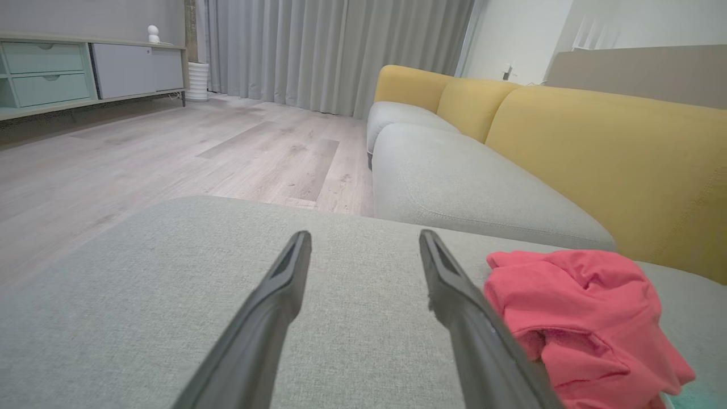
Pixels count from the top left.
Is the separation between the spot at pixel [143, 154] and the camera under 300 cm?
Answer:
yes
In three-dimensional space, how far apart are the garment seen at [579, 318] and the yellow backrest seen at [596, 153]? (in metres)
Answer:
approx. 0.868 m
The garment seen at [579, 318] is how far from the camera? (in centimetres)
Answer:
approx. 21.0 cm
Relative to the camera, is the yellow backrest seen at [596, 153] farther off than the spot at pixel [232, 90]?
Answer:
no
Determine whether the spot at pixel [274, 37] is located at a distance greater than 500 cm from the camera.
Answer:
no
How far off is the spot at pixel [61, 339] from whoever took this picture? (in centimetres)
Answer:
approx. 19.2 cm
